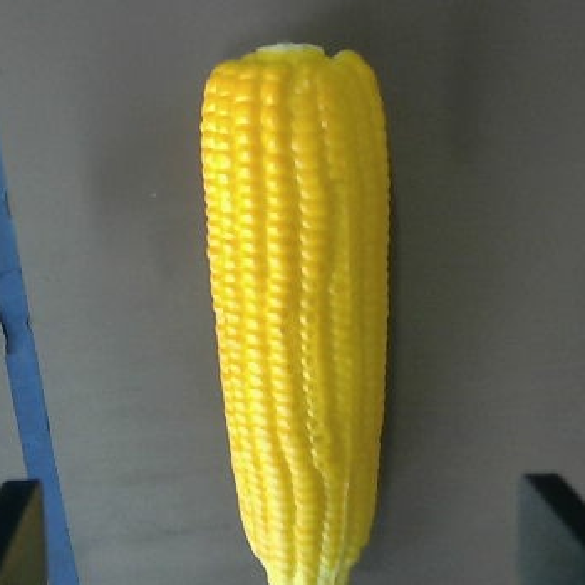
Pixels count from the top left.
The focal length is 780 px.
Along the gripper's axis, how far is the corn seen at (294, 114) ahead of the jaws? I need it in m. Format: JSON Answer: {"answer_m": 0.043}
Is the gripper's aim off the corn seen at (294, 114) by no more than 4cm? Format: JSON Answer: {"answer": false}
